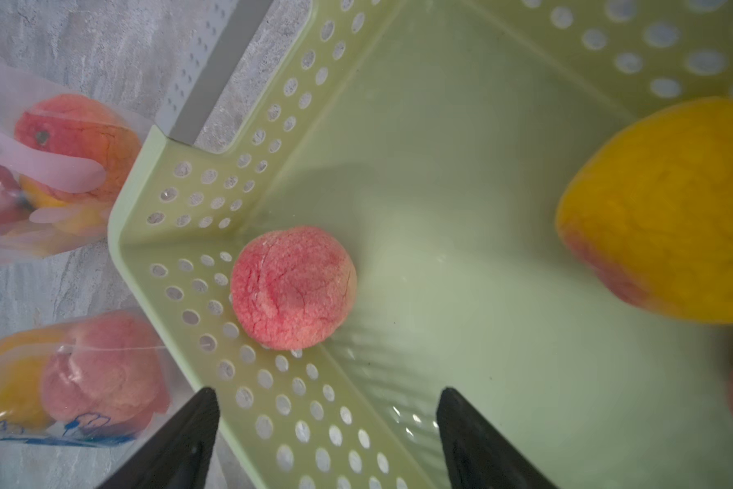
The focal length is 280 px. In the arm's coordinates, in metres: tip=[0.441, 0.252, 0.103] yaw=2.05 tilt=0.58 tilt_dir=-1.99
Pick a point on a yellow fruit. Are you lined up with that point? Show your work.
Yellow fruit: pixel (656, 204)
Where the gripper would land: (383, 329)
Gap right in the image ≈ 0.098 m
Gap up in the image ≈ 0.064 m
Image right, in the arm's axes = (cos(yaw), sin(yaw)) = (cos(2.05), sin(2.05)) = (-0.461, 0.887)
Image up, in the arm's axes = (-sin(yaw), cos(yaw)) = (-0.887, -0.461)
Move = gap right × image right + gap up × image up = 0.098 × (-0.461, 0.887) + 0.064 × (-0.887, -0.461) = (-0.102, 0.057) m
Goal = tip + move = (0.441, 0.252) + (-0.102, 0.057) = (0.339, 0.309) m
Length of the move = √((-0.102)² + 0.057²) = 0.117 m
Lined up (within 0.02 m)? 0.117 ≥ 0.02, so no
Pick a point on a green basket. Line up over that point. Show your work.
Green basket: pixel (192, 196)
Where the gripper would land: (383, 329)
Gap right in the image ≈ -0.094 m
Gap up in the image ≈ 0.073 m
Image right, in the arm's axes = (cos(yaw), sin(yaw)) = (cos(2.05), sin(2.05)) = (-0.461, 0.887)
Image up, in the arm's axes = (-sin(yaw), cos(yaw)) = (-0.887, -0.461)
Move = gap right × image right + gap up × image up = -0.094 × (-0.461, 0.887) + 0.073 × (-0.887, -0.461) = (-0.021, -0.117) m
Goal = tip + move = (0.441, 0.252) + (-0.021, -0.117) = (0.420, 0.135) m
Length of the move = √((-0.021)² + (-0.117)²) = 0.119 m
Lined up to begin with (within 0.02 m)? 0.119 ≥ 0.02, so no
